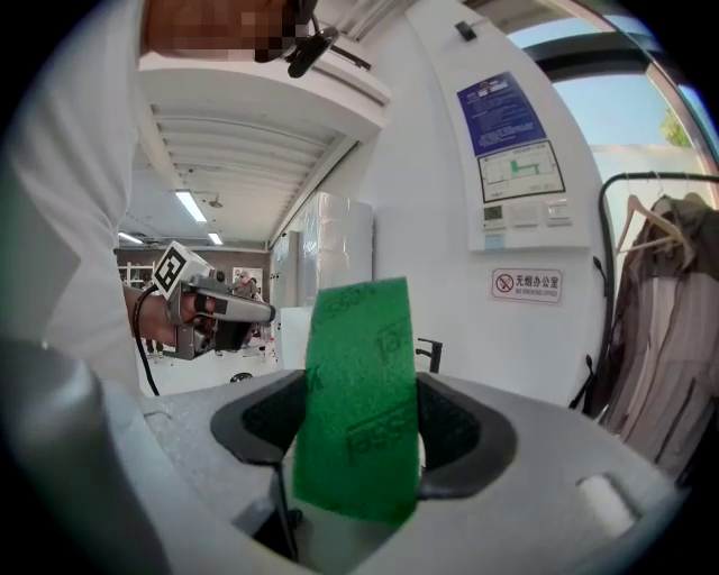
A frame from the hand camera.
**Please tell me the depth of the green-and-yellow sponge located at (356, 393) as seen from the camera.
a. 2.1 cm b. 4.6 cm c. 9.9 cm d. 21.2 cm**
c

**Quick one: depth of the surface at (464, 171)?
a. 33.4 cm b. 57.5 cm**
b

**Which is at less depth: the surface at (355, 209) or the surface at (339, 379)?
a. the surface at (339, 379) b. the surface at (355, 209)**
a

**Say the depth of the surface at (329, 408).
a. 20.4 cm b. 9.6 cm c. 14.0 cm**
b

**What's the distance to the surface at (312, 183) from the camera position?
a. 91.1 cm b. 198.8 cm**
b

